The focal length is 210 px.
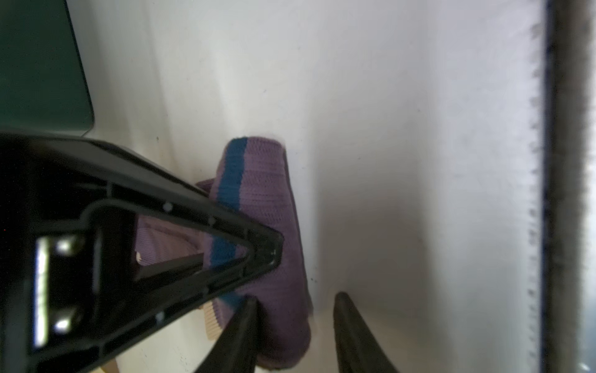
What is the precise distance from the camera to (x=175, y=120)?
15.2 centimetres

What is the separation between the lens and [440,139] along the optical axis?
0.218ft

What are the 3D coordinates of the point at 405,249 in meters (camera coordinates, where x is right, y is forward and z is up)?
(0.041, 0.079, -0.022)

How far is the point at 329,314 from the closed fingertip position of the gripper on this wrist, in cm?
2.2

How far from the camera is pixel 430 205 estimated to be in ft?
0.234

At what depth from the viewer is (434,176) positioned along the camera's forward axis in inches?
2.72

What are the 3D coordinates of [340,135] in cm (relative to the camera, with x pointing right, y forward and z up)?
(1.7, 8.4, 1.9)

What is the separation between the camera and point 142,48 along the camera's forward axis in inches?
6.37

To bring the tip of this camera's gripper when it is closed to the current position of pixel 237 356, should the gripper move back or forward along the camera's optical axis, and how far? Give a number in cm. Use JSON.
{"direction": "back", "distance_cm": 3.1}

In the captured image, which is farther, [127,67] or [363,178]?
[127,67]

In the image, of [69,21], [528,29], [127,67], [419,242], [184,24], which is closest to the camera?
[528,29]

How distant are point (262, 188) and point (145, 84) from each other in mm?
157

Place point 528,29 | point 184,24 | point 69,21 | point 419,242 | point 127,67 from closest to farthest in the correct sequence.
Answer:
point 528,29, point 419,242, point 184,24, point 127,67, point 69,21

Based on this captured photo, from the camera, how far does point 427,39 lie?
63 millimetres

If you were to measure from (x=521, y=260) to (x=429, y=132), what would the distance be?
0.144ft

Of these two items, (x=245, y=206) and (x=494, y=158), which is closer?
(x=494, y=158)

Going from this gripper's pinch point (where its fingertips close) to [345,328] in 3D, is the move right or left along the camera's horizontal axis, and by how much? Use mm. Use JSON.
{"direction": "right", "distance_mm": 17}

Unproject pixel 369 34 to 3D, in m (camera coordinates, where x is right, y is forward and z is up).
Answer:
(0.024, 0.071, 0.049)

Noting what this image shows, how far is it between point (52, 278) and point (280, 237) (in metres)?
0.070

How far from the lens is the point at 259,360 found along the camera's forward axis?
90 millimetres

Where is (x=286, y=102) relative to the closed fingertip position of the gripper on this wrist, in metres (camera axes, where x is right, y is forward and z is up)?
(-0.004, 0.001, 0.087)

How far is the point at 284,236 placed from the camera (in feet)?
0.313

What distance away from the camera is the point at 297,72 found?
0.090 meters

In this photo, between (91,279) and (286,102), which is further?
(286,102)

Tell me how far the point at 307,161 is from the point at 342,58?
4.0 cm

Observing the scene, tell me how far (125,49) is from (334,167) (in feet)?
0.702
